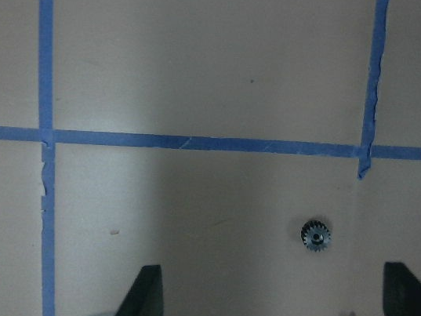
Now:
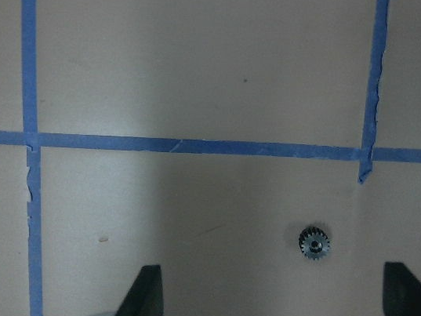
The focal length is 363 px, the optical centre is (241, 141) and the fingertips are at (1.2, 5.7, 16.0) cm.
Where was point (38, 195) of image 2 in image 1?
[52, 190]
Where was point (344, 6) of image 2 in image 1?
[345, 11]
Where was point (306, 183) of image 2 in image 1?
[309, 178]
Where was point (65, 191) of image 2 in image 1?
[78, 186]
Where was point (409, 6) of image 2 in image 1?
[407, 12]
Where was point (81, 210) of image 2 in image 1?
[94, 204]
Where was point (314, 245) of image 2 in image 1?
[316, 238]
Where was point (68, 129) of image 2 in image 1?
[82, 126]
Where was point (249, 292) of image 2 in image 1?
[253, 283]
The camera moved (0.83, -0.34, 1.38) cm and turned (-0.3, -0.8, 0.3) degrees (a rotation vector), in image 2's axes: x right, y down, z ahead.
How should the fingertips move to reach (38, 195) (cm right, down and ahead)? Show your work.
Match in image 1: (52, 190)
Lens distortion: small
Without the rotation = (52, 190) rotated by (0.3, 0.8, -0.3) degrees = (59, 189)
Disparity in x = 59 − 38 = 21 px
Pixels from centre = 59 − 241 = -182 px
Depth = (focal length × move right − pixels from centre × move ahead) / disparity = (363 × 0.83 − (-182) × 1.38) / 21 = (301.29 − (-251.16)) / 21 = 552.45 / 21 = 26.3 cm
Right of the camera = (x − centre x) × depth / focal length = (38 − 241) × 26.3 / 363 = -14.7 cm
Down from the camera = (y − centre y) × depth / focal length = (195 − 141) × 26.3 / 363 = 3.9 cm
Offset = (right, down, depth) − fingertips = (-14.7, 3.9, 26.3) − (1.2, 5.7, 16.0) = (-15.9, -1.8, 10.3) cm
Would closing now pinch that exact spot? no
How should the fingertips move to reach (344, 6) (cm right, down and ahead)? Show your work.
Match in image 1: (345, 11)
Lens distortion: small
Without the rotation = (345, 11) rotated by (0.3, 0.8, -0.3) degrees = (350, 8)
Disparity in x = 350 − 344 = 6 px, too small to triangulate
Estimated depth ≈ 25.2 cm
Right of the camera = (x − centre x) × depth / focal length = (344 − 241) × 25.2 / 363 = 7.2 cm
Down from the camera = (y − centre y) × depth / focal length = (6 − 141) × 25.2 / 363 = -9.4 cm
Offset = (right, down, depth) − fingertips = (7.2, -9.4, 25.2) − (1.2, 5.7, 16.0) = (6.0, -15.1, 9.2) cm
Would closing now pinch that exact spot? no
